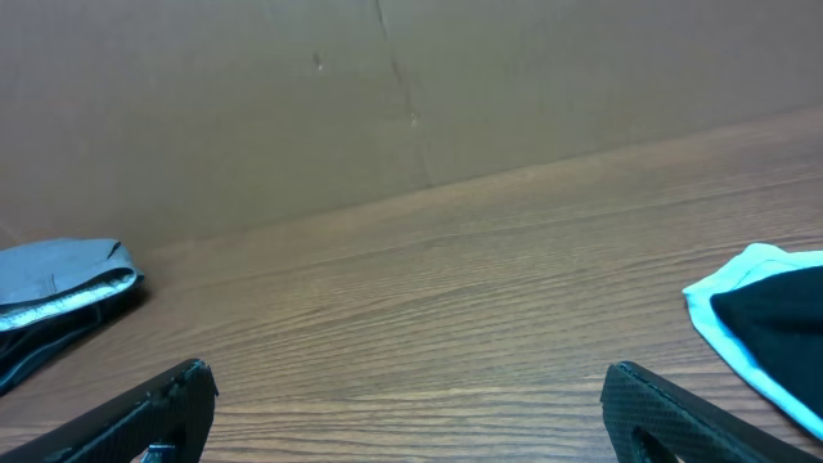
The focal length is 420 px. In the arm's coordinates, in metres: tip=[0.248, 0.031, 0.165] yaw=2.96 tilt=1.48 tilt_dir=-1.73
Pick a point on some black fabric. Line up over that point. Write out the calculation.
Black fabric: at (769, 310)
Where the gripper would land: below the image
Offset right in the image ≈ 0.197 m
Offset up in the image ≈ 0.144 m
Image right, in the arm's axes = (cos(yaw), sin(yaw)) = (cos(2.96), sin(2.96)) = (-0.984, 0.181)
Image up, in the arm's axes = (-sin(yaw), cos(yaw)) = (-0.181, -0.984)
Move = offset right × image right + offset up × image up = 0.197 × (-0.984, 0.181) + 0.144 × (-0.181, -0.984) = (-0.220, -0.106) m
Target = tip + move = (0.248, 0.031) + (-0.220, -0.106) = (0.028, -0.075) m
Length of the move = √((-0.220)² + (-0.106)²) = 0.244 m
Already lined up (within 0.02 m)? 0.244 ≥ 0.02, so no
